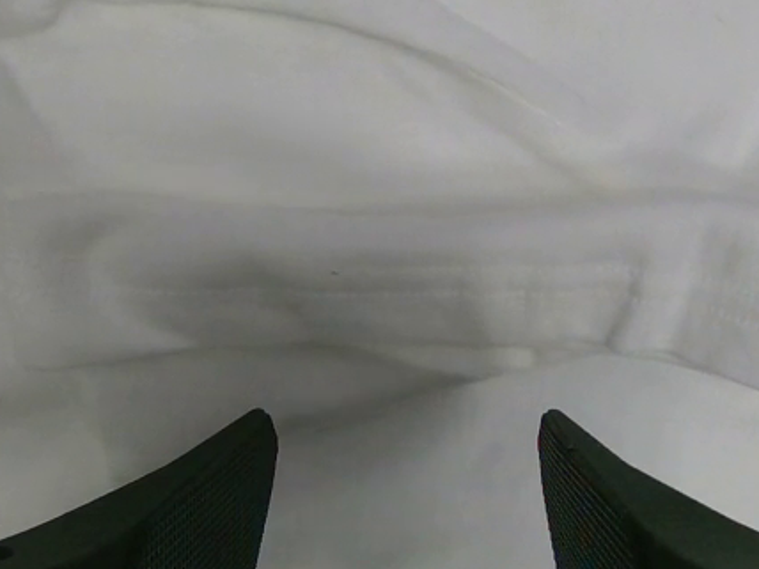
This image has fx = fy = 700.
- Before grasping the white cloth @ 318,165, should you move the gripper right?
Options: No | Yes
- No
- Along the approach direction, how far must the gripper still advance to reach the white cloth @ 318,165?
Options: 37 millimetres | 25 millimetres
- 37 millimetres
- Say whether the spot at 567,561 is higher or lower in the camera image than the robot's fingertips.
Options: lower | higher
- lower
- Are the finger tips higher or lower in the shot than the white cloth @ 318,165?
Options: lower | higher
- lower
